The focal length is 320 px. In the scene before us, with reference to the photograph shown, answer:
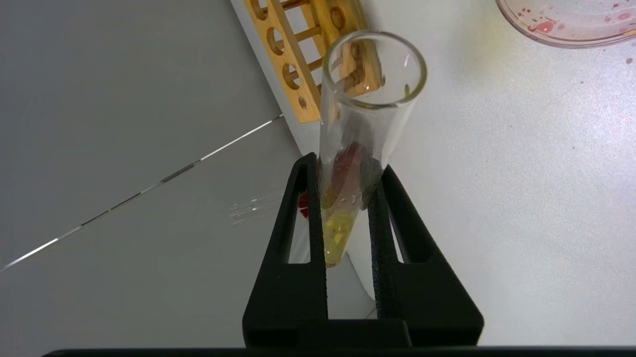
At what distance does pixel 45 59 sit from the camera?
341 millimetres

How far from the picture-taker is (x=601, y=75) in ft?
0.607

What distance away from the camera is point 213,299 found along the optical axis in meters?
0.461

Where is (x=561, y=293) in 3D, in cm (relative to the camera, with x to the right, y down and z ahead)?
(22.0, 10.5, 28.3)

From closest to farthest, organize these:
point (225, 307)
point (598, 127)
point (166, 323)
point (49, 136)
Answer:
1. point (598, 127)
2. point (49, 136)
3. point (166, 323)
4. point (225, 307)

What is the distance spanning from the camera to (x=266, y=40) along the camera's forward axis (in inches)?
10.37

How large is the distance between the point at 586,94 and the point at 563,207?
0.091 m

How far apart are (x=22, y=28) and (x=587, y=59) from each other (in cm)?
49.1

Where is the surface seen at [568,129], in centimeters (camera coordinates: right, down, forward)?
(16.9, -3.1, 21.2)

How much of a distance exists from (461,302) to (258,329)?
0.146 ft

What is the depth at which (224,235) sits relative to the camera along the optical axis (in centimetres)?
46.4

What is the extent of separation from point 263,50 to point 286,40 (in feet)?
0.697

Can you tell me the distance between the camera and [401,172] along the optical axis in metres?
0.360

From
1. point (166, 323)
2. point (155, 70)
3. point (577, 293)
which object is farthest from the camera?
point (166, 323)

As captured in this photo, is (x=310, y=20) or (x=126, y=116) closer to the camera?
(x=310, y=20)

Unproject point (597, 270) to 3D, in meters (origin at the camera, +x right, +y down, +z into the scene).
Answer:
(0.221, 0.074, 0.248)

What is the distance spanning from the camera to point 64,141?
1.171 ft

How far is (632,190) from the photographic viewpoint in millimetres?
203

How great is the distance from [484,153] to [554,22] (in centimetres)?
11.8

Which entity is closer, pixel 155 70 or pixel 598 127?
pixel 598 127

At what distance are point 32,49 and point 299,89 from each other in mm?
300

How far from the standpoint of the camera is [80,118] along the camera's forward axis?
14.28 inches

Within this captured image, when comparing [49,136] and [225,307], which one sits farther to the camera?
[225,307]
